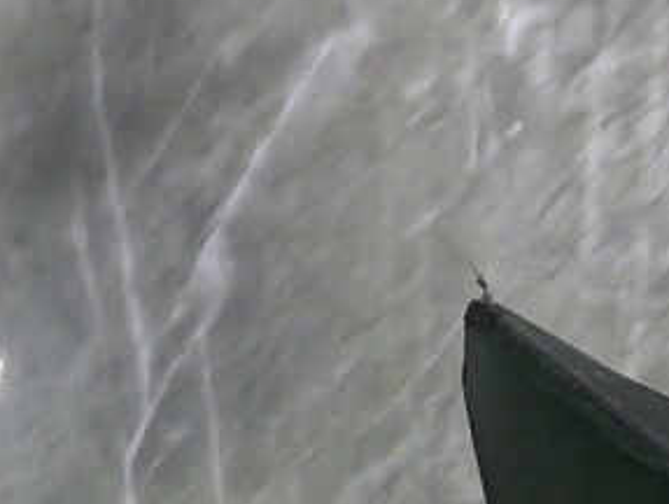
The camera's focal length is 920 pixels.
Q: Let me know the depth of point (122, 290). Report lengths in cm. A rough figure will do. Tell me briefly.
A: Seen from the camera, point (122, 290) lies at a depth of 27 cm.
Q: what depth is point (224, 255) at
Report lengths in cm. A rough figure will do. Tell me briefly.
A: The range from the camera to point (224, 255) is 29 cm.
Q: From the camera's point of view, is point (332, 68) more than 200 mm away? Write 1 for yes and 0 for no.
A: 1
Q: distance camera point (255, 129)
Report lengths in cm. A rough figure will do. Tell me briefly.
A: The z-distance from the camera to point (255, 129) is 29 cm.
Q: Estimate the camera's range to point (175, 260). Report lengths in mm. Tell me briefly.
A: From where the picture was taken, point (175, 260) is about 280 mm away.
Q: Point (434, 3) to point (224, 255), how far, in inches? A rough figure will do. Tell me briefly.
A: Between point (434, 3) and point (224, 255), the distance is 4 in.
